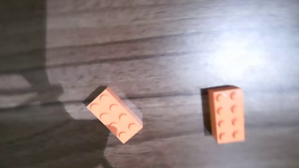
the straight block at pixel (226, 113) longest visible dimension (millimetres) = 33
